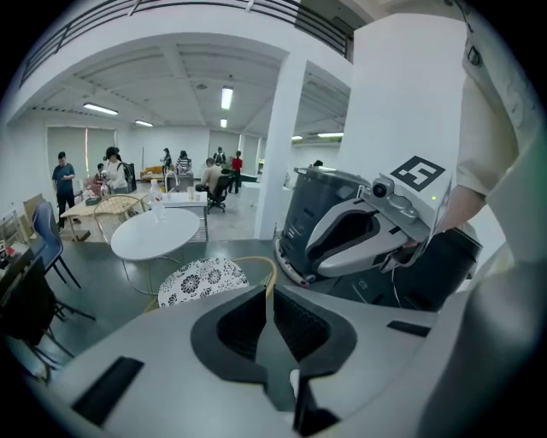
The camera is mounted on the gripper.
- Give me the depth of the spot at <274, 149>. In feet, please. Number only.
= 4.0
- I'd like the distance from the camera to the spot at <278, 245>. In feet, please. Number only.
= 4.9
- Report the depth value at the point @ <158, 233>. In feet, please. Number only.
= 1.7
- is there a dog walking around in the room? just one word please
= no
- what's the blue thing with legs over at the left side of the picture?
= it's a blue chair.
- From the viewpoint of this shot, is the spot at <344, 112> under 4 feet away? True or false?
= false
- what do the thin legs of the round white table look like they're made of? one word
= metal
